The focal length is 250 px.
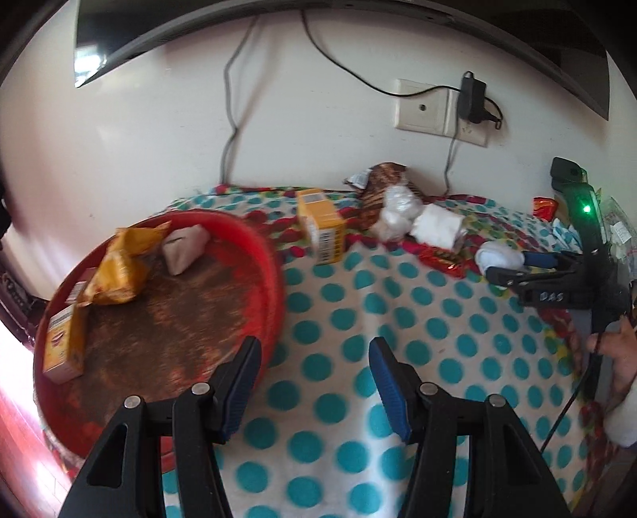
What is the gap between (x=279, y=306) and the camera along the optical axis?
17.8cm

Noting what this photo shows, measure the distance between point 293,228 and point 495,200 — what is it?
16.08 inches

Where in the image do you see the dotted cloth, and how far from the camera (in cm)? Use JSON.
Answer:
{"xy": [438, 359], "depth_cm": 18.1}

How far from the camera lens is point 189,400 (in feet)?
0.211

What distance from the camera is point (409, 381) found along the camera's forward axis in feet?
0.260

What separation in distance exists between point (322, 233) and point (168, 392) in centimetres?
20.4

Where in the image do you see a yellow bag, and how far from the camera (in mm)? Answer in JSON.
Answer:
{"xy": [120, 263], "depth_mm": 197}

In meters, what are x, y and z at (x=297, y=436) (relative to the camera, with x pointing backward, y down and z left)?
(-0.143, 0.111, 0.011)

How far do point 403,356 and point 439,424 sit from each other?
0.455ft

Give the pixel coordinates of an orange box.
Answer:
(66, 345)

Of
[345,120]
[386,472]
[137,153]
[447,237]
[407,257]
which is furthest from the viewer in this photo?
[137,153]

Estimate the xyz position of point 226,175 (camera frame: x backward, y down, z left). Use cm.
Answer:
(-39.4, -17.8, 15.8)

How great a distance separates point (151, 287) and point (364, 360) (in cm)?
24.9

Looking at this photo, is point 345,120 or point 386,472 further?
point 345,120

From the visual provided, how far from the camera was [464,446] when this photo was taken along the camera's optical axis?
0.123 m

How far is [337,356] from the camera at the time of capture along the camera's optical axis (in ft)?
0.619

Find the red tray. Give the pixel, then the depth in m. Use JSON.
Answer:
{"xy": [275, 275], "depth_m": 0.201}

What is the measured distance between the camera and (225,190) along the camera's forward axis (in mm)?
396

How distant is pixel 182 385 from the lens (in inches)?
6.52

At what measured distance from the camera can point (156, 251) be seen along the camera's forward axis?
0.253m

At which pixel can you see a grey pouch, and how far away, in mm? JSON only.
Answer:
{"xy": [185, 247], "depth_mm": 252}

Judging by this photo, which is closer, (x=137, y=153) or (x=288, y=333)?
(x=288, y=333)
